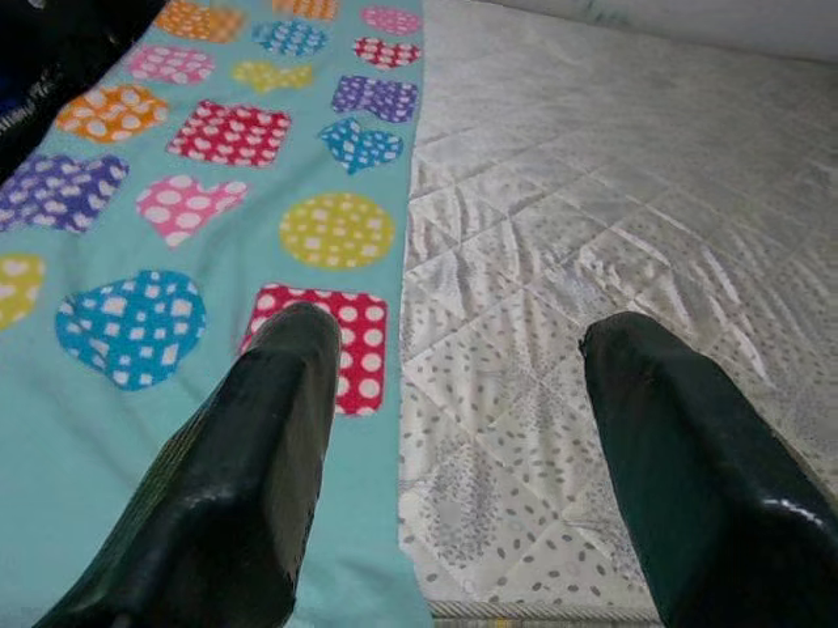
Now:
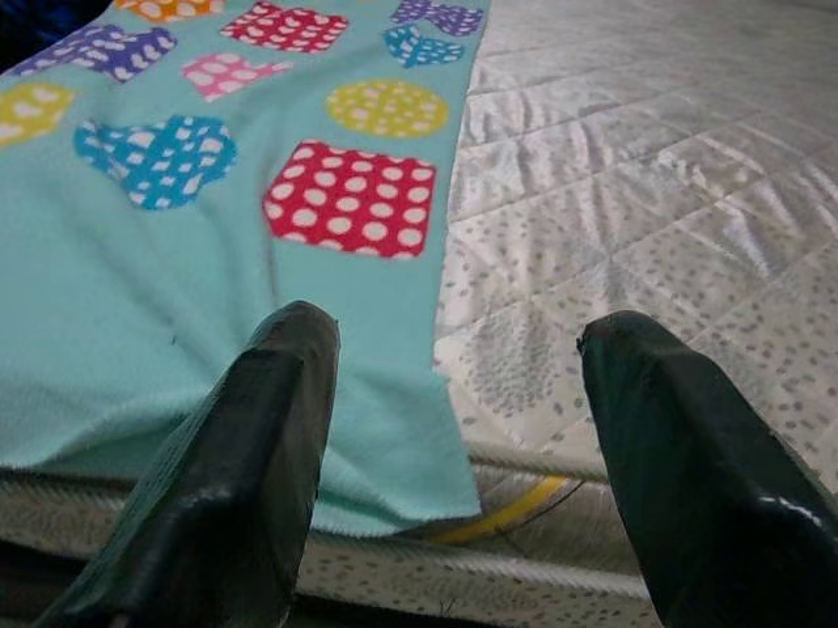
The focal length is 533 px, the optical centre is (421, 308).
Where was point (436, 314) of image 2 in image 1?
[398, 470]
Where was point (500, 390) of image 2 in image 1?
[455, 542]
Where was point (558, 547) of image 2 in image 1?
out of view
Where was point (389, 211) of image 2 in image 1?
[349, 360]
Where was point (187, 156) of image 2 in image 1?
[160, 320]
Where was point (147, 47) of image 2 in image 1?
[101, 184]
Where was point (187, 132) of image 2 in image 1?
[156, 290]
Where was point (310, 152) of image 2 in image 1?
[272, 298]
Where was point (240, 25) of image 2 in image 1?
[187, 136]
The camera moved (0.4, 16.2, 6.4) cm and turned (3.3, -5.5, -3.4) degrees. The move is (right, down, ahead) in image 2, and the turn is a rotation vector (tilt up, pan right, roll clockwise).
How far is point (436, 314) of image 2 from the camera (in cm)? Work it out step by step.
Same point in image 1: (398, 470)
Lens distortion: small
Without the rotation = (398, 470) rotated by (-3.3, 5.5, 3.4) degrees = (439, 504)
Disparity in y = 504 - 314 = 190 px
Pixels from centre = 504 - 308 = 196 px
Depth = (focal length * move down - pixels from centre * move ahead) / disparity = (533 * 16.2 - 196 * 6.4) / 190 = (8634.6 - 1254.4) / 190 = 7380.2 / 190 = 38.8 cm
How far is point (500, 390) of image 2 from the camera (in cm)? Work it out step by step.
Same point in image 1: (455, 542)
Lens distortion: small
Without the rotation = (455, 542) rotated by (-3.3, 5.5, 3.4) degrees = (493, 585)
Disparity in y = 585 - 390 = 195 px
Pixels from centre = 585 - 308 = 277 px
Depth = (focal length * move down - pixels from centre * move ahead) / disparity = (533 * 16.2 - 277 * 6.4) / 195 = (8634.6 - 1772.8) / 195 = 6861.8 / 195 = 35.2 cm
